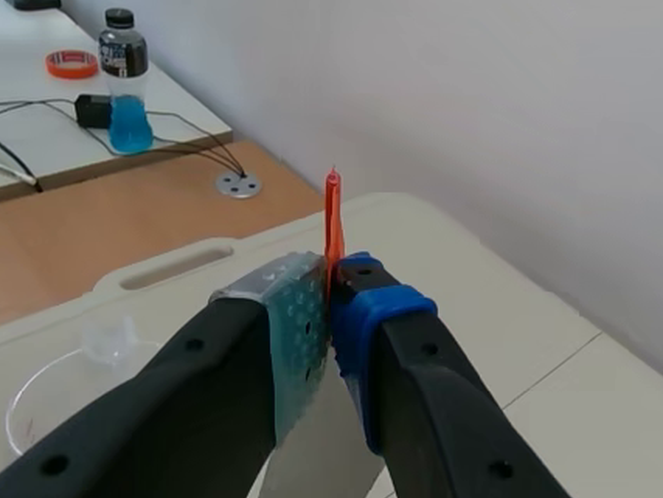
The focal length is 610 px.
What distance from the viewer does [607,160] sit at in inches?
24.55

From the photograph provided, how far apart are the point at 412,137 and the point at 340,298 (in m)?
0.744

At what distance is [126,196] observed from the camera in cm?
97.7

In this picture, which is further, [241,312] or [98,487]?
[241,312]

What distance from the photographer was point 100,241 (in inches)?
35.10

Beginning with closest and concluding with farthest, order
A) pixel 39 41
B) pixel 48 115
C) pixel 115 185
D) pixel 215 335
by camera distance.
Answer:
pixel 215 335, pixel 115 185, pixel 48 115, pixel 39 41

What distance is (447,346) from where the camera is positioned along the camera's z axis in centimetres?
9.2

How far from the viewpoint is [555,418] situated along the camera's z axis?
18.00 inches

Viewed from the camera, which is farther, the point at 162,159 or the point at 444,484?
the point at 162,159

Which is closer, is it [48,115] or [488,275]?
[488,275]

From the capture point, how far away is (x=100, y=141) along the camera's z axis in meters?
1.061

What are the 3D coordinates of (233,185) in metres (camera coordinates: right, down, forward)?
(-0.161, -0.106, 1.036)

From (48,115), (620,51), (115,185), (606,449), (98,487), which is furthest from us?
(48,115)

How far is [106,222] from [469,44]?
1.881 ft

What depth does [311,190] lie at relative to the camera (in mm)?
1052

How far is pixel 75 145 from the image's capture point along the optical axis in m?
1.047

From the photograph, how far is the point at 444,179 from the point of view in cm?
81.6

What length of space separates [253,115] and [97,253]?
39.9cm

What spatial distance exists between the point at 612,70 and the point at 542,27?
91mm

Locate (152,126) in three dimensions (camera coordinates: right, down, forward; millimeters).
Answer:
(-316, -219, 1121)

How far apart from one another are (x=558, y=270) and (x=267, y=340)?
2.239 ft

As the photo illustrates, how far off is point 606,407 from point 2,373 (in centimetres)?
45.2

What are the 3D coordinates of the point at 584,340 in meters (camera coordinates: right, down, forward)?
(0.227, 0.082, 0.526)
